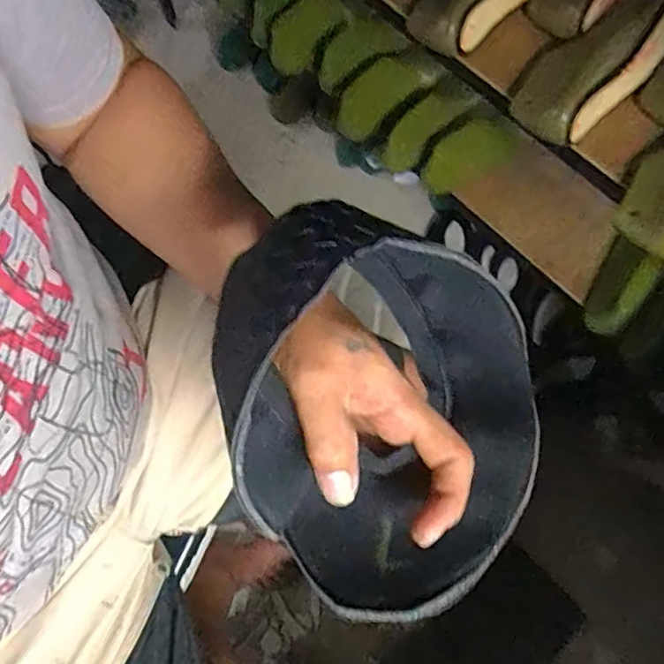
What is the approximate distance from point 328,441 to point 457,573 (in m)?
0.085

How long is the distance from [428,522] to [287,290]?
12.4 centimetres

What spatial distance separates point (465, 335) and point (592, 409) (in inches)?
30.23

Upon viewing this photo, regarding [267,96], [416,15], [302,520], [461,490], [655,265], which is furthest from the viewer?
[267,96]

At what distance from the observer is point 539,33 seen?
66.5 centimetres

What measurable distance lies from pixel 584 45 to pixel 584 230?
11.30 inches

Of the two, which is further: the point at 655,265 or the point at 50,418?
the point at 655,265

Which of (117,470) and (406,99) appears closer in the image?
(117,470)

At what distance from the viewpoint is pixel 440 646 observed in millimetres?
876

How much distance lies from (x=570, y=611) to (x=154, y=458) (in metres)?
0.726

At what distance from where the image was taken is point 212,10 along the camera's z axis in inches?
46.38

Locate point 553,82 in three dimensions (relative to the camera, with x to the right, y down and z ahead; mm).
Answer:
(245, -276, 625)

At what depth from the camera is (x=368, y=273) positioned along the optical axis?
31.0 cm

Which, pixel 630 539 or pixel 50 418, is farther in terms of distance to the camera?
pixel 630 539

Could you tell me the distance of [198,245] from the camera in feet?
1.121

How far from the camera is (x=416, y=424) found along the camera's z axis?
269mm

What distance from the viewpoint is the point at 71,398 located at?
328 millimetres

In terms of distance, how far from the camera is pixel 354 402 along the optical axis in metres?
0.271

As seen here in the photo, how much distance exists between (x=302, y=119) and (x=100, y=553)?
98.2cm

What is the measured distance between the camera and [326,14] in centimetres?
87.2

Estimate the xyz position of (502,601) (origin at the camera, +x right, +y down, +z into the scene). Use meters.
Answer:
(0.265, 0.419, 0.877)

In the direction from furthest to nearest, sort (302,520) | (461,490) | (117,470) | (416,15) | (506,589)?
(506,589) → (416,15) → (117,470) → (302,520) → (461,490)

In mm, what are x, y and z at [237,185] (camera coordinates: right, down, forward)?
(-61, -94, 363)
